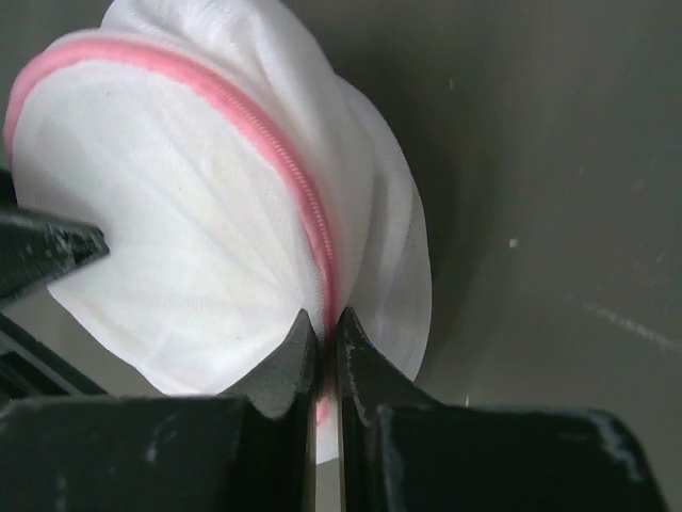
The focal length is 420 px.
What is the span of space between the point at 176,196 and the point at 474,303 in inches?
4.90

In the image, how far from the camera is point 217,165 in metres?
0.139

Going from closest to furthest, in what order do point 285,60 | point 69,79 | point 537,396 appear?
point 285,60 < point 69,79 < point 537,396

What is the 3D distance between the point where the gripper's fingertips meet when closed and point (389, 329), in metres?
0.025

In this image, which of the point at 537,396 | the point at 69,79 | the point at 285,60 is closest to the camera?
the point at 285,60

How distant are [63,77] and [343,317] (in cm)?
12.6

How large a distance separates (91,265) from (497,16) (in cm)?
19.0

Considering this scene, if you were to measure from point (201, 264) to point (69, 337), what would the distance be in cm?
19.4

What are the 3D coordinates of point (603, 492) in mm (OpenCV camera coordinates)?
(19, 16, 29)

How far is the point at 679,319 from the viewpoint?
14.6cm

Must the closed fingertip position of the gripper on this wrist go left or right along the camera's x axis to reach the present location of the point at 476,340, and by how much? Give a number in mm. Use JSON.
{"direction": "right", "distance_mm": 61}

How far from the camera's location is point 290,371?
88mm

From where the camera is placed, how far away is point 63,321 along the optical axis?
28.6 centimetres

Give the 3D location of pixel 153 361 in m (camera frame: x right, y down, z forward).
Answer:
(-0.084, 0.045, 0.186)

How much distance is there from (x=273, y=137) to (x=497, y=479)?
0.104 m

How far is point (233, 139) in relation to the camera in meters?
0.130

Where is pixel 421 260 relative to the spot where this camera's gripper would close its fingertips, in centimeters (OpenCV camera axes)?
(3.6, -2.0, 2.0)

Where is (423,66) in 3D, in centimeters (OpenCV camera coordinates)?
(3.3, -7.7, 16.6)

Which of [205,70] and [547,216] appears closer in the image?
[205,70]

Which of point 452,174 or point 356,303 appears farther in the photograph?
point 452,174

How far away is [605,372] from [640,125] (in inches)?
3.57

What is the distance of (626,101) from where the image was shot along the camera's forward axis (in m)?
0.142

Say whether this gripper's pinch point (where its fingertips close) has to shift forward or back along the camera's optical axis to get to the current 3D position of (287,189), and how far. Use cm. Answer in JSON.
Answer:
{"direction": "back", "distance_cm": 3.0}

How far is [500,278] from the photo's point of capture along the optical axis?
16.8 cm

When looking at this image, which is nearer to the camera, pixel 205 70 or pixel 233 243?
pixel 205 70

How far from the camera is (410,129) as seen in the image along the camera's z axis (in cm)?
17.2

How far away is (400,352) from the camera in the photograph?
0.165 m
